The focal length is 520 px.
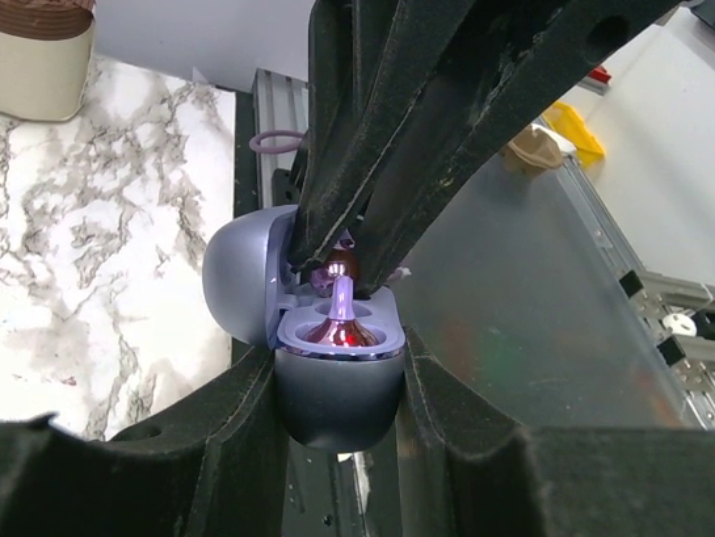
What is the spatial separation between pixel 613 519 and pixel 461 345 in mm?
497

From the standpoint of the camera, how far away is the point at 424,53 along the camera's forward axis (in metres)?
0.10

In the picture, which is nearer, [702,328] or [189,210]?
[189,210]

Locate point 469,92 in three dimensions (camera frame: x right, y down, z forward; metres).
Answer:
(0.024, -0.038, 0.111)

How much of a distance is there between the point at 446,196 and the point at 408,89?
2.6 cm

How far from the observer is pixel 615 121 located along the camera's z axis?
2.58 m

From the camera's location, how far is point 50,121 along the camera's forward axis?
49.6 centimetres

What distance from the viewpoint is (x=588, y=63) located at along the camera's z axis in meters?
0.10

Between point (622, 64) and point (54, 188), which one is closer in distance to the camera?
point (54, 188)

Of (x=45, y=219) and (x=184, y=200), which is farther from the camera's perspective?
(x=184, y=200)

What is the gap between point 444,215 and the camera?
0.66 m

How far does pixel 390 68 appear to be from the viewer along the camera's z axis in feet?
0.33

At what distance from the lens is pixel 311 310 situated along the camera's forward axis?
12.8 centimetres

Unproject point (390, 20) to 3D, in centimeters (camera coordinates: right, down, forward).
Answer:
(0.8, -5.9, 12.2)

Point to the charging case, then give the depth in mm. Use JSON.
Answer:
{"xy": [337, 393], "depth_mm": 95}

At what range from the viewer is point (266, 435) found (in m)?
0.07

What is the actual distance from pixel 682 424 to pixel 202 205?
577mm

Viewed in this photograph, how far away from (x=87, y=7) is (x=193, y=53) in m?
0.23
